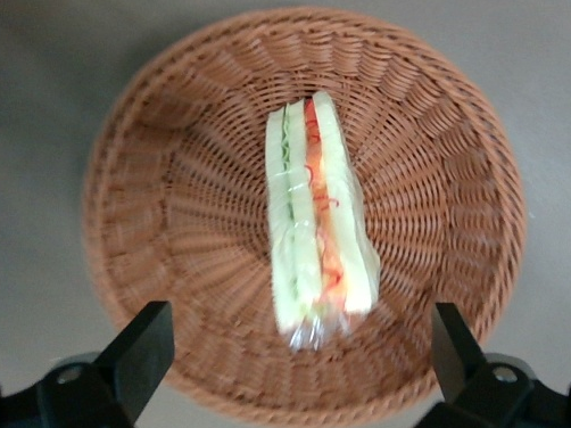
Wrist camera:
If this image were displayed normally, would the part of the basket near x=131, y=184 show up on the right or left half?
left
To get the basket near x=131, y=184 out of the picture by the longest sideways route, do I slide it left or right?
right
